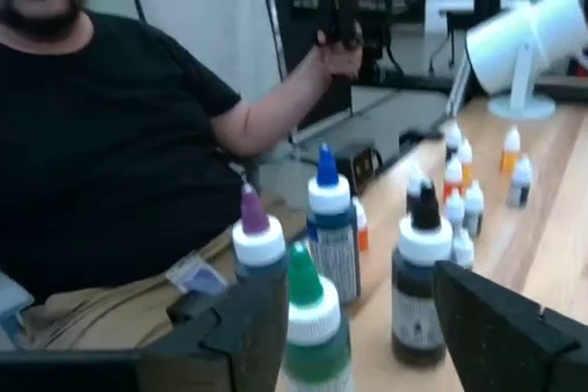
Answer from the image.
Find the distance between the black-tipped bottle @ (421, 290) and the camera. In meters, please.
0.201 m
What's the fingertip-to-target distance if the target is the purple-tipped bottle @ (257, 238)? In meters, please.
0.104 m
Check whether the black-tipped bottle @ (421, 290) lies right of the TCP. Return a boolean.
true
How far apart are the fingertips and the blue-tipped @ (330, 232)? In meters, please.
0.140 m
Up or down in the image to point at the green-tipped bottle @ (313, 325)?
down
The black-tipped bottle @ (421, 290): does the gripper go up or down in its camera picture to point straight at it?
down
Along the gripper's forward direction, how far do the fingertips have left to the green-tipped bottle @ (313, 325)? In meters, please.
0.032 m
